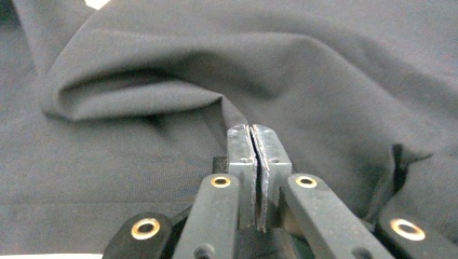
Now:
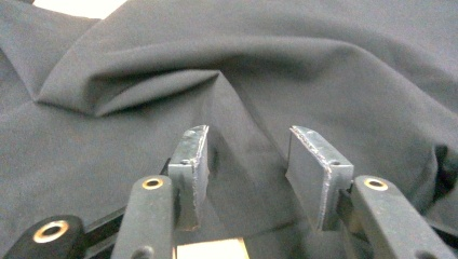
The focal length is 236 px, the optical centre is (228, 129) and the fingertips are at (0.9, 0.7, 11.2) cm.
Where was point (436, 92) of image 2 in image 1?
[401, 87]
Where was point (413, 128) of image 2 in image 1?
[373, 128]
